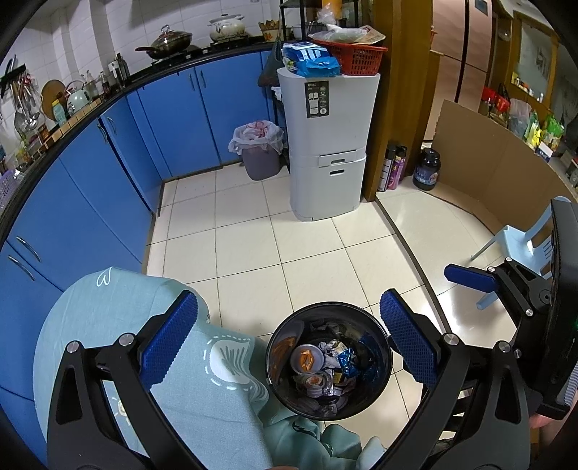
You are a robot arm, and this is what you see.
the point at (342,193) z distance from camera	1014 mm.
distant one of the point at (266,265), the point at (267,175)	The point at (267,175).
the point at (382,92) distance from viewpoint	691 mm.
Distance (the point at (428,306), the point at (266,265))	740 mm.
the point at (428,306) z-depth	767 mm.
deeper of the point at (379,180) and the point at (122,266)	The point at (379,180).
straight-line distance the point at (382,92) to the point at (267,175)	838 mm.
